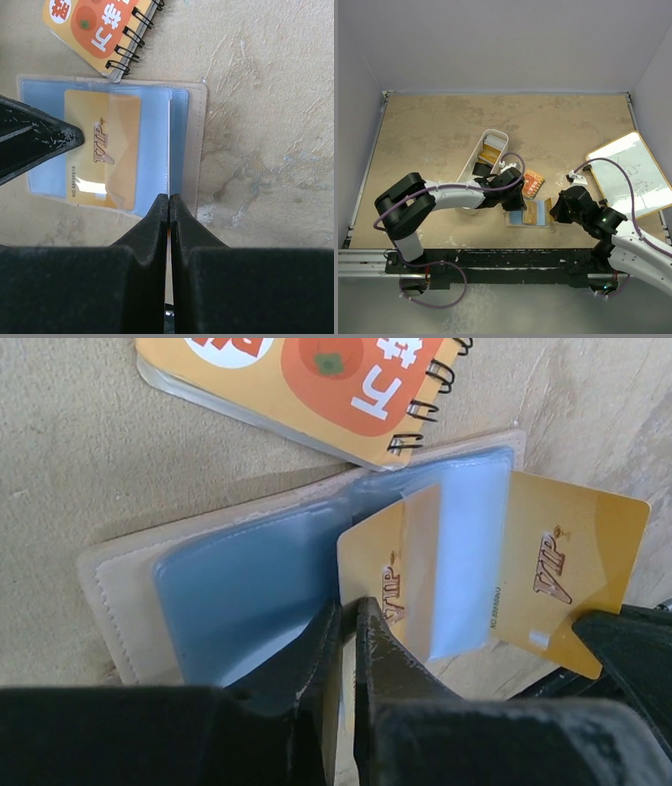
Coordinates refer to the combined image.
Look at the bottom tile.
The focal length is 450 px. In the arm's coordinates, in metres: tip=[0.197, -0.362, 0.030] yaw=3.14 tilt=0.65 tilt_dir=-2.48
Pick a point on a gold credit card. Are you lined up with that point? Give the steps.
Gold credit card: pixel (568, 574)
Going straight down, the gripper lands at: (337, 592)
Gap right in the picture ≈ 0.086 m
Gap up in the picture ≈ -0.005 m, ignoring height (the point only appears above the landing spot because of the viewpoint)
Picture right, in the arm's axes = (cos(yaw), sin(yaw)) = (cos(3.14), sin(3.14)) = (-1.000, 0.002)
Picture up, in the arm's axes = (-sin(yaw), cos(yaw)) = (-0.002, -1.000)
Move = gap right · picture right + gap up · picture up = 0.086 · (-1.000, 0.002) + (-0.005) · (-0.002, -1.000) = (-0.086, 0.005) m
New position = tip + move = (0.197, -0.362) + (-0.086, 0.005) = (0.111, -0.357) m
Distance to move = √((-0.086)² + 0.005²) = 0.086 m
Lined up (within 0.02 m)? 0.086 ≥ 0.02, so no
